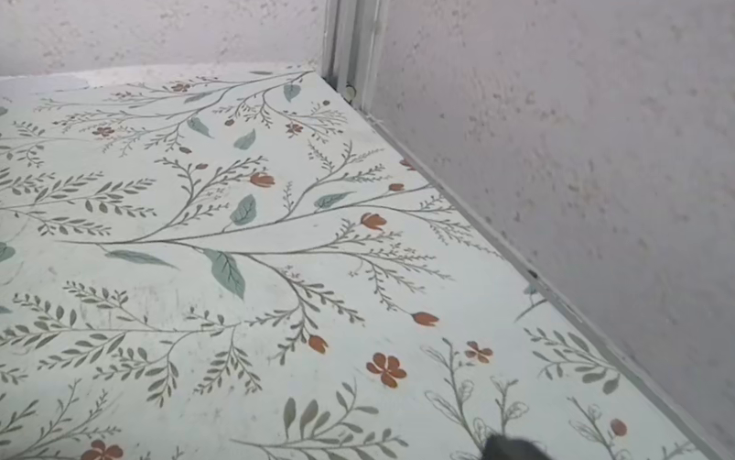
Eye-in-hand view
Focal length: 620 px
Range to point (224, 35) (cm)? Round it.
54 centimeters
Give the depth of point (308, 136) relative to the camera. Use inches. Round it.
18 inches
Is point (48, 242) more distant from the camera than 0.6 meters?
no
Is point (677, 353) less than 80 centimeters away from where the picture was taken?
yes
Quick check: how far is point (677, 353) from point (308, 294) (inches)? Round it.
8 inches
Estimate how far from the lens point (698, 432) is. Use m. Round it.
0.38 meters
